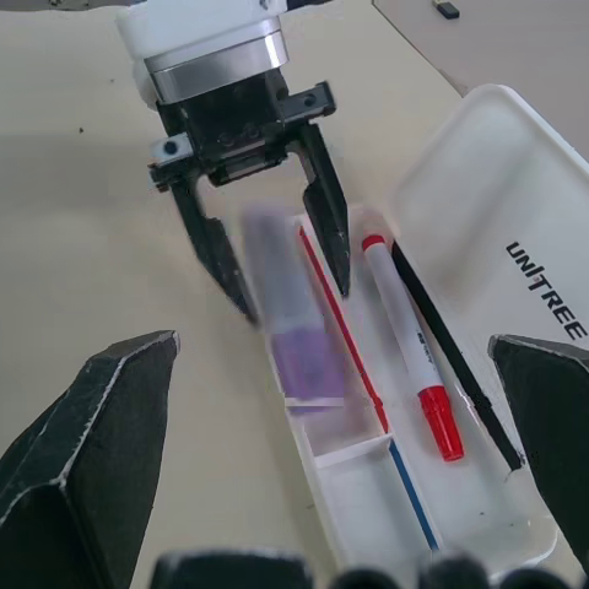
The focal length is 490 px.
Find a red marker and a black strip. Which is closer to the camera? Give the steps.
Red marker: pixel (420, 362), depth ≈ 23.1 cm
Black strip: pixel (409, 276), depth ≈ 26.2 cm
Compare the depths: 23.1 < 26.2
Closer to the camera: red marker
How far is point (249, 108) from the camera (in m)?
0.20
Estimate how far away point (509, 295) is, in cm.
22.1
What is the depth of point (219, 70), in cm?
16.5
